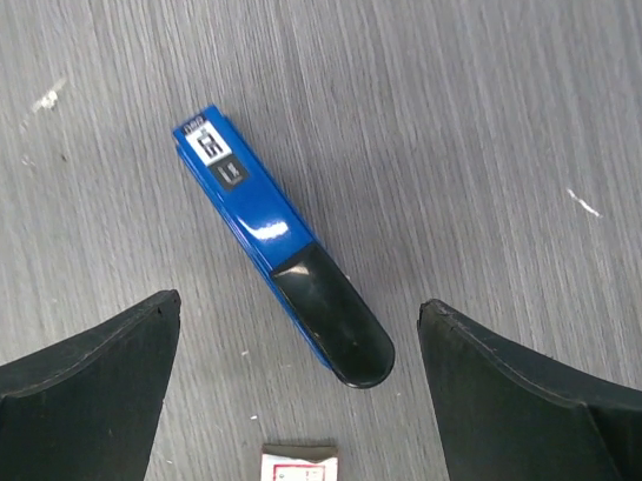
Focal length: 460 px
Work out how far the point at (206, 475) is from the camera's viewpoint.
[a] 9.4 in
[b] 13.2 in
[a] 9.4 in

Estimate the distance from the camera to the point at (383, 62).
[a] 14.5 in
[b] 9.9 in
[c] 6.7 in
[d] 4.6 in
[b] 9.9 in

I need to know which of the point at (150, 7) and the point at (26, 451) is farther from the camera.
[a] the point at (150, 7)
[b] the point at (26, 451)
[a] the point at (150, 7)

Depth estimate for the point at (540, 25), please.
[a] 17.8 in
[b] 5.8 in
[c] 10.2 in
[c] 10.2 in

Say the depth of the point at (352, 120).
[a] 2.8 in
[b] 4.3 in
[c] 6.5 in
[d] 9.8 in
[d] 9.8 in

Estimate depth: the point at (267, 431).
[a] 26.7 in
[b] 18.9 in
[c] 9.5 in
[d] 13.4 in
[c] 9.5 in

